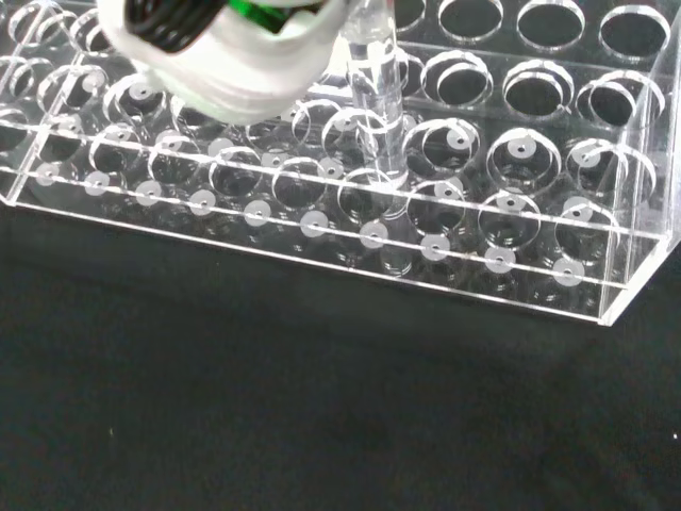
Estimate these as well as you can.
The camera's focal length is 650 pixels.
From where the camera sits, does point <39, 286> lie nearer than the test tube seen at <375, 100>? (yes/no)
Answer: no
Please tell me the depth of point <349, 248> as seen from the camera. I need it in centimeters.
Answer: ~24.8 cm
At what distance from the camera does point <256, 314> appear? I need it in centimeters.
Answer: ~24.2 cm
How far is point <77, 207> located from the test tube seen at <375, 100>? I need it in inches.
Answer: ~5.6 in
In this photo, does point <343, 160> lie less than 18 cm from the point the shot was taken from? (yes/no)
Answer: no
